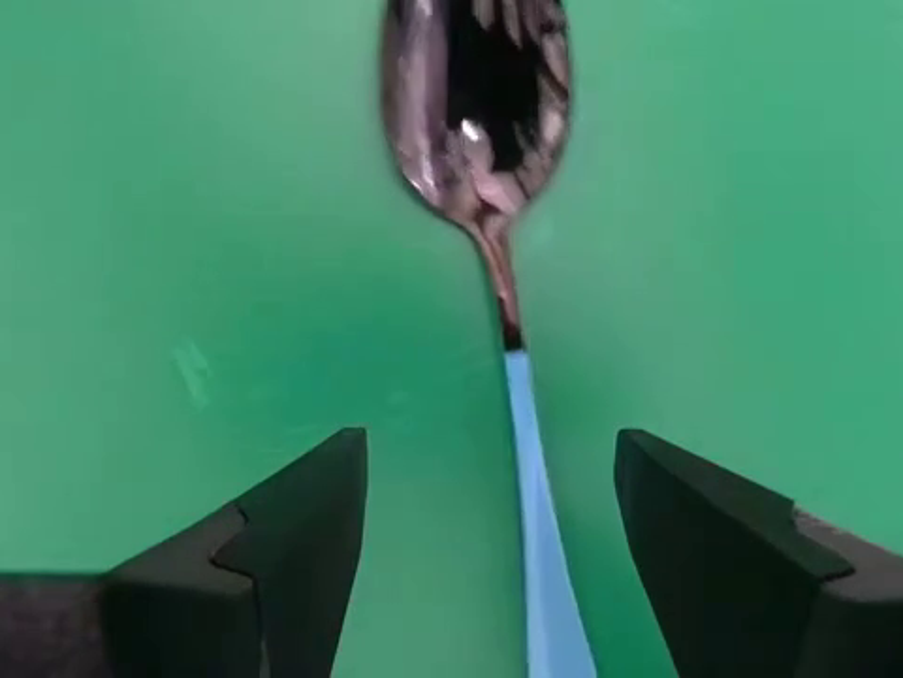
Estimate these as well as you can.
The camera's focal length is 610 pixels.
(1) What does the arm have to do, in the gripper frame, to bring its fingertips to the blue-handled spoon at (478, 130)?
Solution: Move the gripper 0.1 cm left, 5.2 cm up and 4.7 cm forward.
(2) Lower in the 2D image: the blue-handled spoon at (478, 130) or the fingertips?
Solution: In the 2D image, the fingertips appear lower than the blue-handled spoon at (478, 130).
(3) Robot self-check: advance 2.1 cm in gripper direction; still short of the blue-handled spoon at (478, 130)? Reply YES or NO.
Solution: YES.
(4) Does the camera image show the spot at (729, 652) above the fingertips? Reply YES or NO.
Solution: NO.
